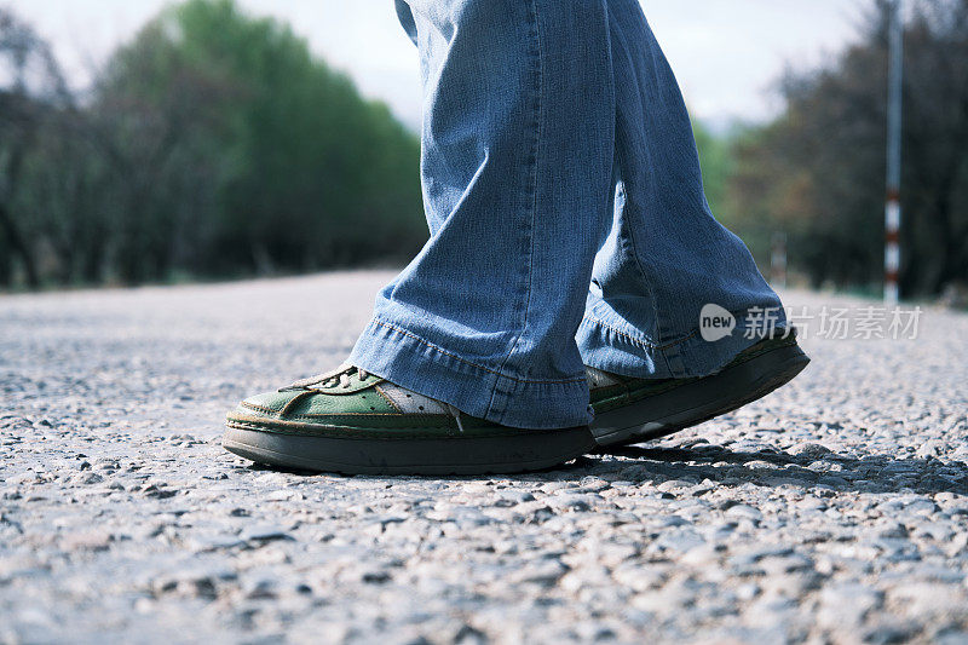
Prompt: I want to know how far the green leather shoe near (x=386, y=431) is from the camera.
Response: Roughly 112.0 cm.

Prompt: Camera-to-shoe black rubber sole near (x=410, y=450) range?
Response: Roughly 112.3 cm.

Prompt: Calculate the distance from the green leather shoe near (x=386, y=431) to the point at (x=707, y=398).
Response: Roughly 27.1 cm.

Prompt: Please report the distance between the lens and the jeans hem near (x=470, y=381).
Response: Roughly 110.5 cm.

